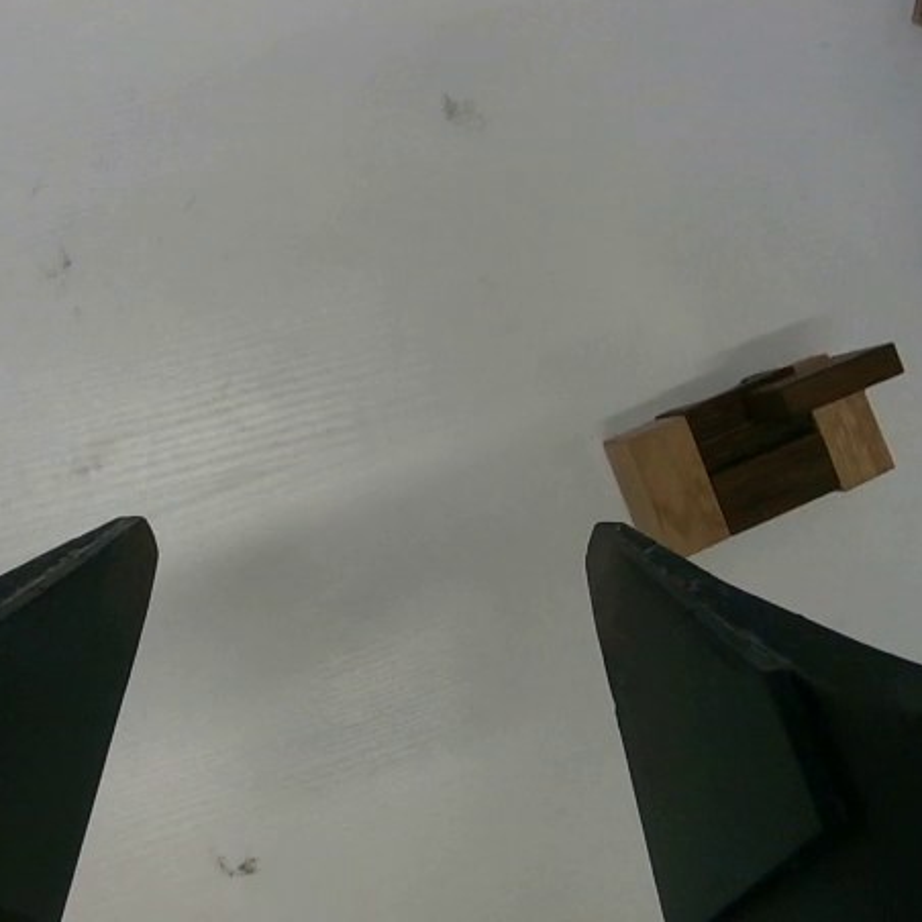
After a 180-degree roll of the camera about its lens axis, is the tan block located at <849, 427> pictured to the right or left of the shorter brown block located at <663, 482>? Left
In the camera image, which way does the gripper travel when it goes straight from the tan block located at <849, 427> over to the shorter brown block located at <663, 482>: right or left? Left
